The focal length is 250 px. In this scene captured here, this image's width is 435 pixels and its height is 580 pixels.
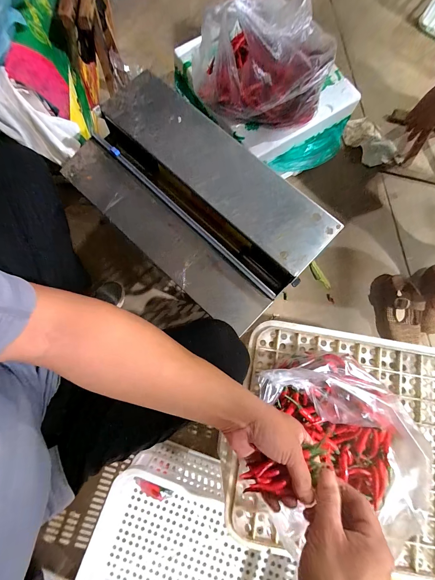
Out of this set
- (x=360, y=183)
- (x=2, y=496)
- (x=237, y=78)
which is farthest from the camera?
(x=360, y=183)

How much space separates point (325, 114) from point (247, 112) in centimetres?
23.9

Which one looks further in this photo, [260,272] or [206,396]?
[260,272]

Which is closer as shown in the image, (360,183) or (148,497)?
(148,497)

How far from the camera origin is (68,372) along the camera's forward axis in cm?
25.9

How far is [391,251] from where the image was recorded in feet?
2.91

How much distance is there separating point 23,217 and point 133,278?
1.218 feet

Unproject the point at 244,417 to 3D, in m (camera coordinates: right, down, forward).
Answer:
(0.031, 0.148, 0.287)

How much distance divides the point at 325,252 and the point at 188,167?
603mm

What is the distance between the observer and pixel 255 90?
65.6cm

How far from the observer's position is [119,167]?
514 mm

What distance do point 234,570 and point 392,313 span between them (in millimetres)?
892

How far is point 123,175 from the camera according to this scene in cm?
51.3

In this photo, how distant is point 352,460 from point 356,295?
0.59 m

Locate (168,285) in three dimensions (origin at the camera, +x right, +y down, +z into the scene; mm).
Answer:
(-167, -11, 861)

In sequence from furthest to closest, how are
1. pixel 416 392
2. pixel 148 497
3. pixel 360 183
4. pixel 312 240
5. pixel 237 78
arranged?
1. pixel 360 183
2. pixel 148 497
3. pixel 237 78
4. pixel 416 392
5. pixel 312 240

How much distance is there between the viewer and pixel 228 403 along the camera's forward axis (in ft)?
0.94

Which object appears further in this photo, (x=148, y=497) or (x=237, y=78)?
(x=148, y=497)

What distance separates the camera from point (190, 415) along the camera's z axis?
295mm

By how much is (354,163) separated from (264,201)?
0.75 metres

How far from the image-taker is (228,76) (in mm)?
633

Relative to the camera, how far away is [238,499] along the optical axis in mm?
440

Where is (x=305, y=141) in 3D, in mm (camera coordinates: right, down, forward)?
(253, -430, 776)
